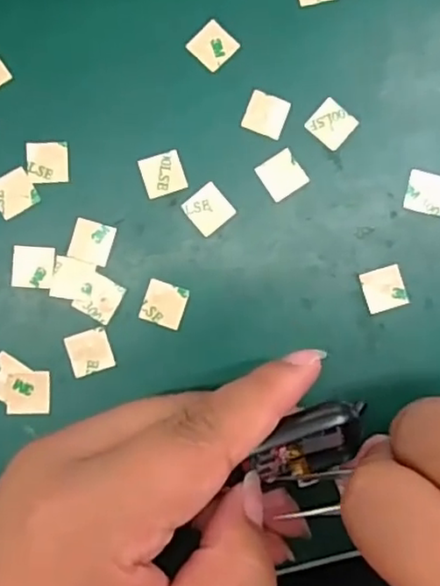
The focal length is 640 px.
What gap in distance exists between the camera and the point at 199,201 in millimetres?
239

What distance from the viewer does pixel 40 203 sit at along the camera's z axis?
23.7 cm

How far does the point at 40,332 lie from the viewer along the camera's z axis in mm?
236

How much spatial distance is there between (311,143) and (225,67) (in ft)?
0.145

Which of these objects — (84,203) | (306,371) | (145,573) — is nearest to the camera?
(145,573)

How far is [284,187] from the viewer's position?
0.241 meters

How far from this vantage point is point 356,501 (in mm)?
164

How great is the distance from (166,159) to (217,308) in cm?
5.9

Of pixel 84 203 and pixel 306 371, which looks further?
pixel 84 203

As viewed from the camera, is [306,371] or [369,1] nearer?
[306,371]

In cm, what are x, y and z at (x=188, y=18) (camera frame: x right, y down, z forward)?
(-1.2, -10.6, 24.0)

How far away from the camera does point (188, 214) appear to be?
0.239 meters

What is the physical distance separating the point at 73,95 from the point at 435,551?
190 mm

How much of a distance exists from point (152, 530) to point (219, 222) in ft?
0.380

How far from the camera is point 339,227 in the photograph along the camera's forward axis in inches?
9.56

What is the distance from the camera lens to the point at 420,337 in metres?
0.244

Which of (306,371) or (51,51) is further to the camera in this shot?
(51,51)

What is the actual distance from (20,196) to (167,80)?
0.071 metres

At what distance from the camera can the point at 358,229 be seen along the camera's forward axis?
243mm

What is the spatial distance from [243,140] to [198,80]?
0.029m

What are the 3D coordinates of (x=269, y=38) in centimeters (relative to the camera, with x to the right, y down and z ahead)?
(1.9, -9.8, 24.2)

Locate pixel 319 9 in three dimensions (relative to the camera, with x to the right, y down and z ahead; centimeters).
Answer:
(3.9, -11.1, 24.4)

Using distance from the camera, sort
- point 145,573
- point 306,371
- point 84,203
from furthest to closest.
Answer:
point 84,203 > point 306,371 > point 145,573
